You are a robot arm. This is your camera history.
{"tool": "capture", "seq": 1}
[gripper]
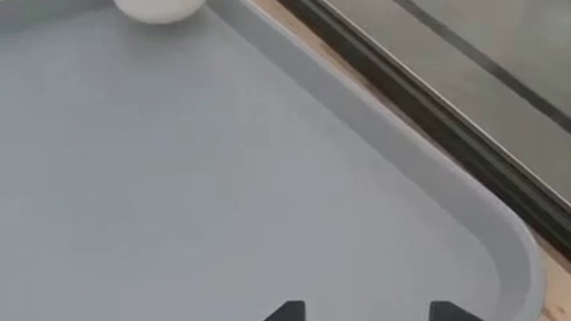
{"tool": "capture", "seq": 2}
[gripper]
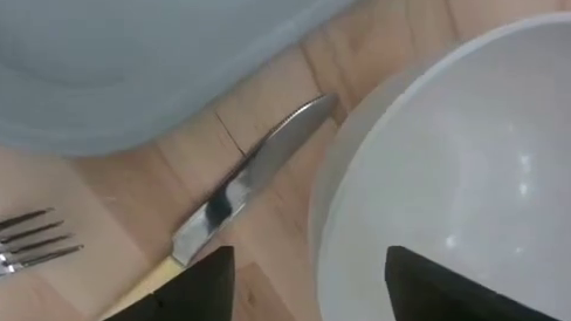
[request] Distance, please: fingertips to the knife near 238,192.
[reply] about 7.9 cm
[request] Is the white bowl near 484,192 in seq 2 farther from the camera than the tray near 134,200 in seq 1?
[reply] no
